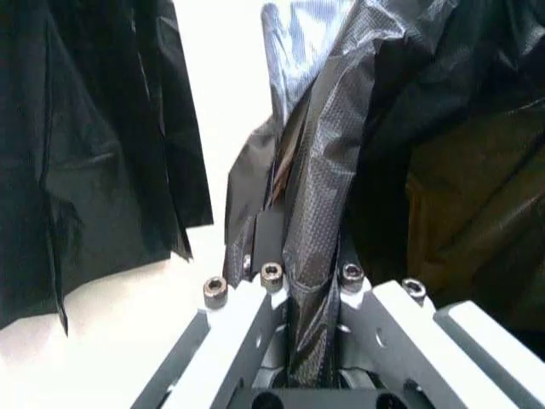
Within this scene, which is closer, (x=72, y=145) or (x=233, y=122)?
(x=72, y=145)

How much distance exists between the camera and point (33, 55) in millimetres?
282

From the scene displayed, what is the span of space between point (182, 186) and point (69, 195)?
14.2cm

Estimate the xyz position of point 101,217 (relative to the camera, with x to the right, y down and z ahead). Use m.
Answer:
(-0.216, 0.011, 0.352)

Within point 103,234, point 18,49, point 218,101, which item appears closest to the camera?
point 18,49

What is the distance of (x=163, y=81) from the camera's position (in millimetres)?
382

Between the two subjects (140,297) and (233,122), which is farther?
(233,122)

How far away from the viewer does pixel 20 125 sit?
28.3 cm

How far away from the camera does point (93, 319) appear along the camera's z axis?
364 mm

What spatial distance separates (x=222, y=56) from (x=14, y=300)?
40.1 cm

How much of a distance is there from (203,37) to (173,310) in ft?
1.149

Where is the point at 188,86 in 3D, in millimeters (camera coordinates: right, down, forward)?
(-121, -133, 409)

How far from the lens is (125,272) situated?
394 mm

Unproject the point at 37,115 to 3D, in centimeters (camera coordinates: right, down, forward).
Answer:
(-24.8, -7.2, 29.0)

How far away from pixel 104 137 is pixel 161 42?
0.410 feet

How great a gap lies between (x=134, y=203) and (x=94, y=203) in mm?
49

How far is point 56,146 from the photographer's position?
0.307 m

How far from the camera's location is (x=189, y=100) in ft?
1.346

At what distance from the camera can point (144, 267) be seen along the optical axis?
412 millimetres

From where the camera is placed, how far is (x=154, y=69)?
372 millimetres

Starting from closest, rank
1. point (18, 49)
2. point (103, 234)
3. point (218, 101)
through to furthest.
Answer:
point (18, 49)
point (103, 234)
point (218, 101)

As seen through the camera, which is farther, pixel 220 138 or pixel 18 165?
pixel 220 138

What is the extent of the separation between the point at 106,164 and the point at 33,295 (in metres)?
0.134
